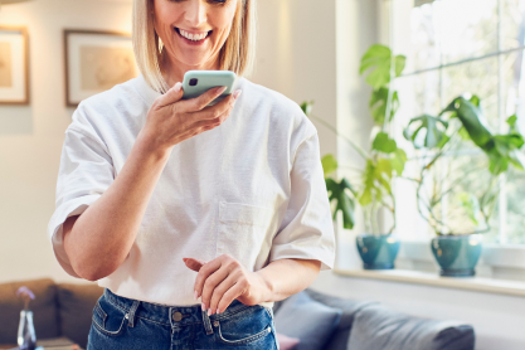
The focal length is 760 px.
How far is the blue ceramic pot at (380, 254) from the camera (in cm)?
364.8
